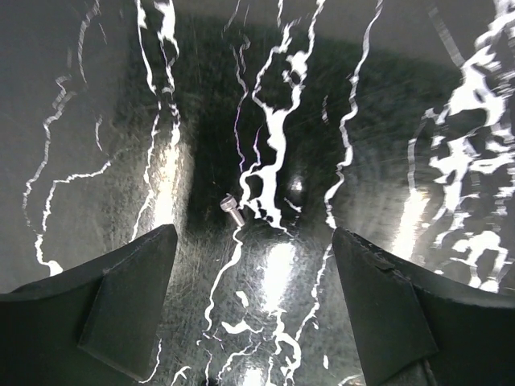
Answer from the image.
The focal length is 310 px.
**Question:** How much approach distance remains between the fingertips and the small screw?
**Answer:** 2.1 centimeters

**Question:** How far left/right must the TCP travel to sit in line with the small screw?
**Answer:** 1.4 centimeters to the left

